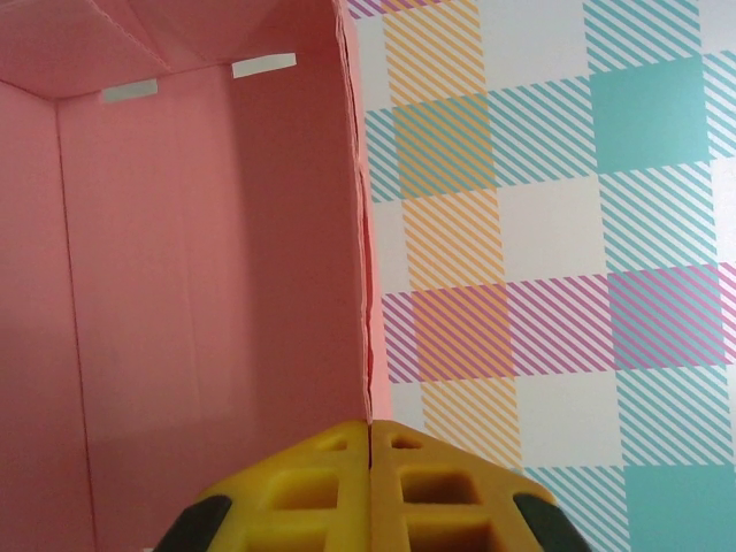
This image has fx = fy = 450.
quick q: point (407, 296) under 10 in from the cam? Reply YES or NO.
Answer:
NO
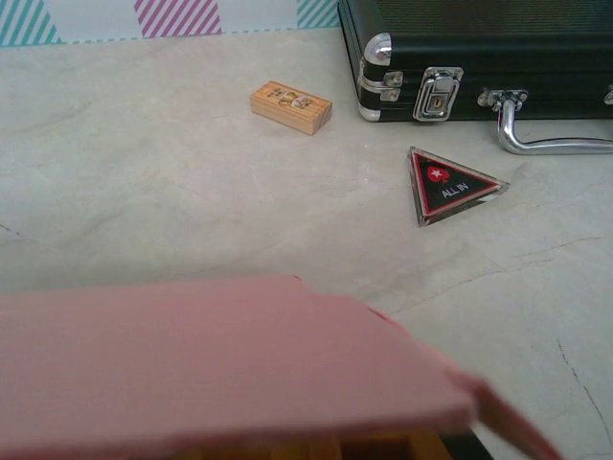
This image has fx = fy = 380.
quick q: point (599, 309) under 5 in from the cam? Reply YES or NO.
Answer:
NO
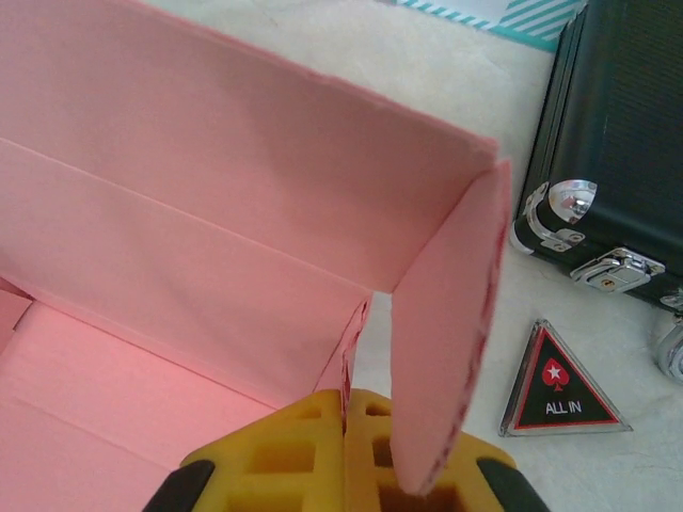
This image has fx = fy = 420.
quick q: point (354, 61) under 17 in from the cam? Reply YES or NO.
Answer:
YES
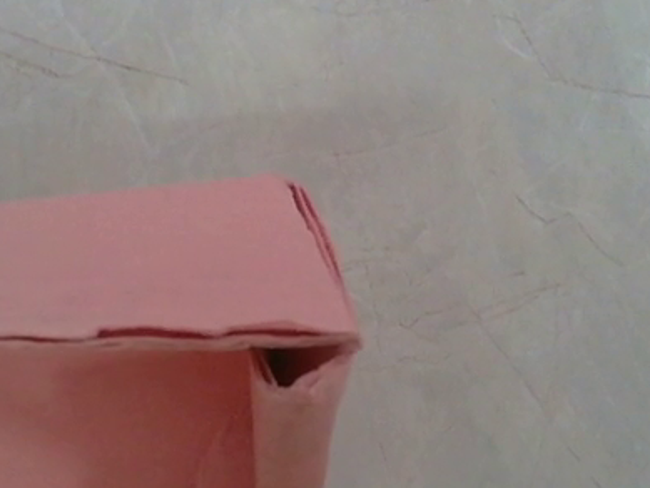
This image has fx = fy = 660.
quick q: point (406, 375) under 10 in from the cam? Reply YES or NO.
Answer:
YES
